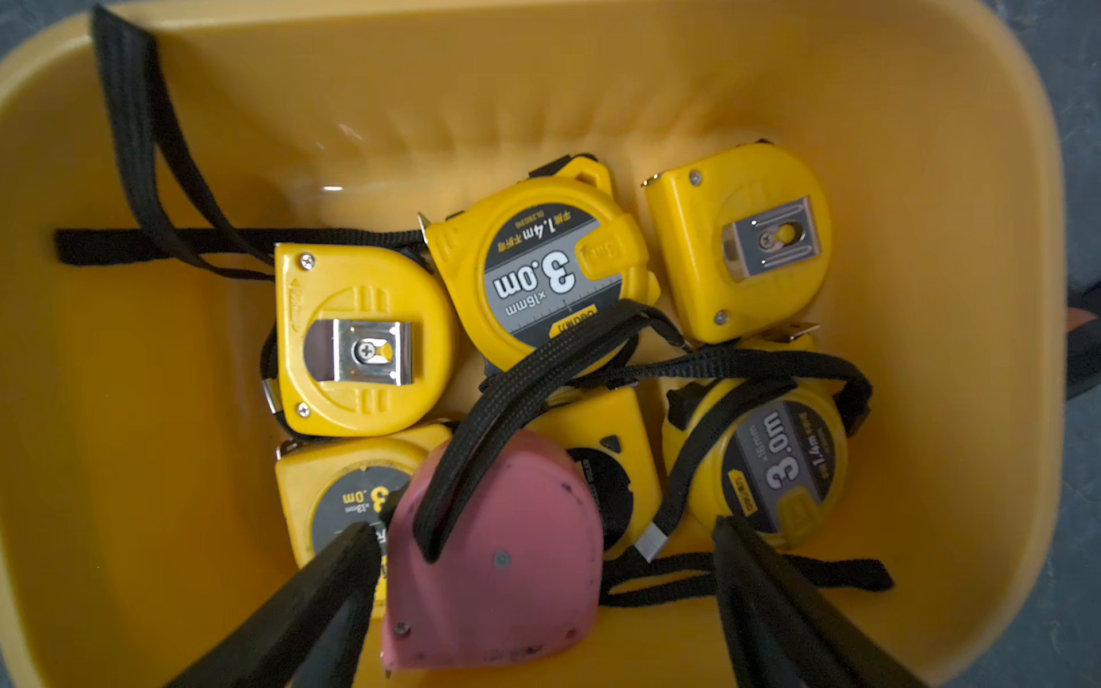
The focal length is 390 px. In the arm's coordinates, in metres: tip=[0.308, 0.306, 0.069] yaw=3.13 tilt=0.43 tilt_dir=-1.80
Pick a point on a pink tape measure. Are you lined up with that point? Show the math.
Pink tape measure: at (495, 559)
Where the gripper would land: (541, 529)
Offset right in the image: about -0.013 m
Offset up in the image: about -0.007 m
Image right, in the arm's axes = (cos(yaw), sin(yaw)) = (cos(3.13), sin(3.13)) = (-1.000, 0.012)
Image up, in the arm's axes = (-sin(yaw), cos(yaw)) = (-0.012, -1.000)
Move = offset right * image right + offset up * image up = -0.013 * (-1.000, 0.012) + (-0.007) * (-0.012, -1.000) = (0.013, 0.007) m
Goal = tip + move = (0.308, 0.306) + (0.013, 0.007) = (0.321, 0.313) m
Length of the move = sqrt(0.013^2 + 0.007^2) = 0.015 m
Lined up (within 0.02 m)? 0.015 < 0.02, so yes
